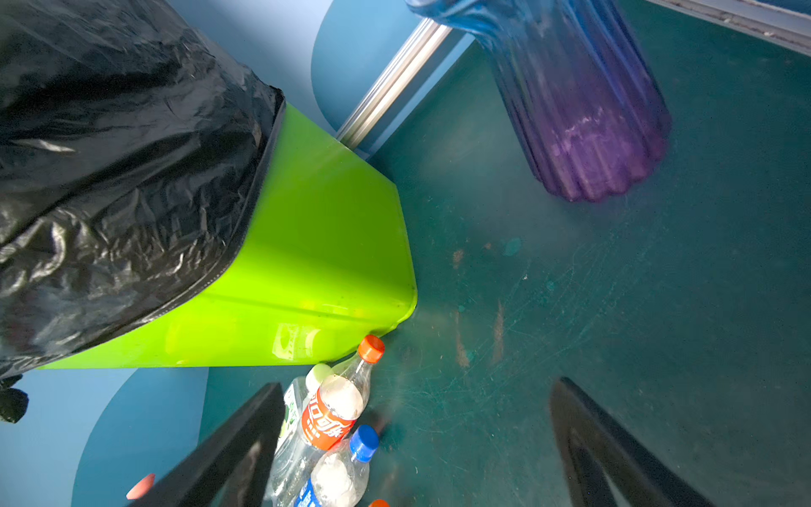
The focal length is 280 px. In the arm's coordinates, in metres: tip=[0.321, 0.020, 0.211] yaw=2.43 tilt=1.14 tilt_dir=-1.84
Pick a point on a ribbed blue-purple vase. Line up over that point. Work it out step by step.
Ribbed blue-purple vase: at (584, 102)
Spot straight below the gripper: (575, 394)
Error right in the picture ≈ 0.074 m
Error up in the picture ≈ 0.150 m
Picture right, in the arm's axes = (cos(yaw), sin(yaw)) = (cos(2.43), sin(2.43)) = (-0.757, 0.653)
Picture up, in the arm's axes = (-sin(yaw), cos(yaw)) = (-0.653, -0.757)
Move = error right × picture right + error up × picture up = 0.074 × (-0.757, 0.653) + 0.150 × (-0.653, -0.757) = (-0.154, -0.065) m
New position = tip + move = (0.321, 0.020) + (-0.154, -0.065) = (0.167, -0.045) m
Distance to move = √((-0.154)² + (-0.065)²) = 0.167 m
Lined up before the move (within 0.02 m)? 0.167 ≥ 0.02, so no
